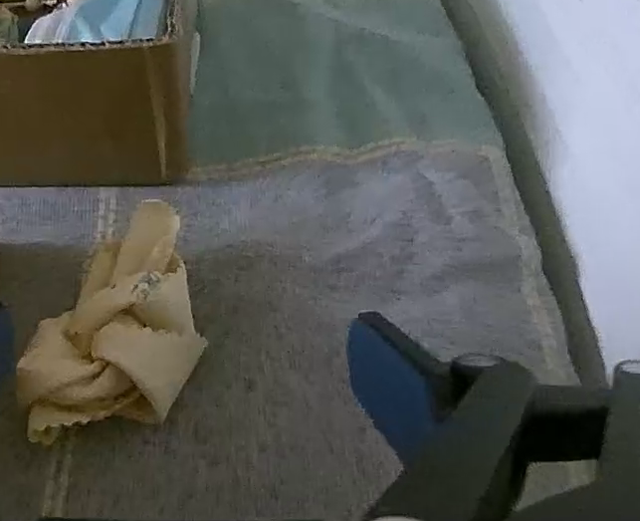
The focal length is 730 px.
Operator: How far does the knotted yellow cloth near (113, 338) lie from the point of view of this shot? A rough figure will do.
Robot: Approx. 19 centimetres.
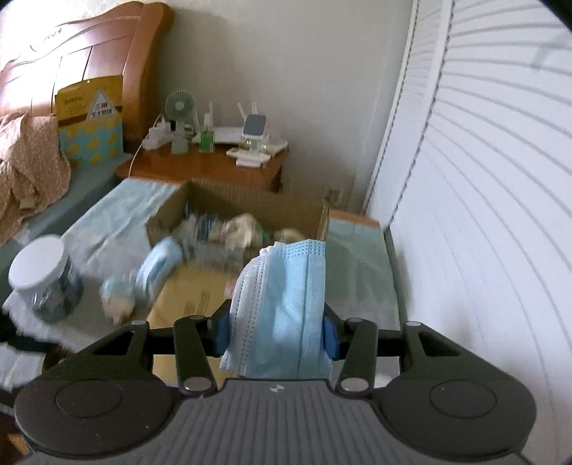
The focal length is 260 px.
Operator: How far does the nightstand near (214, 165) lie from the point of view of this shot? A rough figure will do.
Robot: Approx. 75 centimetres.
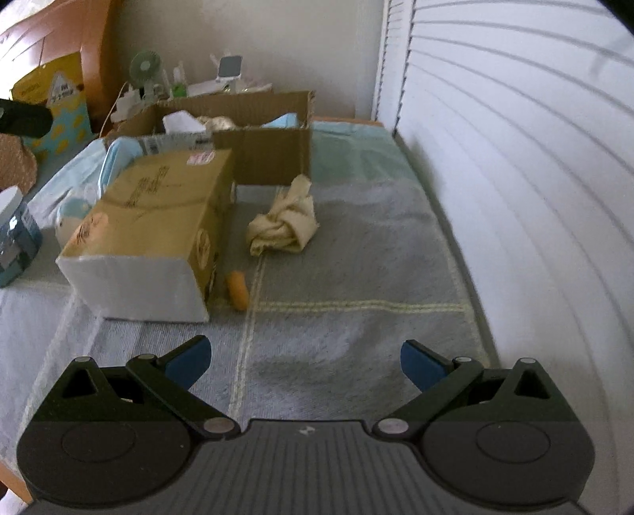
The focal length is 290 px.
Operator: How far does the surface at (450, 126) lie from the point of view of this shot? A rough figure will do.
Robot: Approx. 25 centimetres.
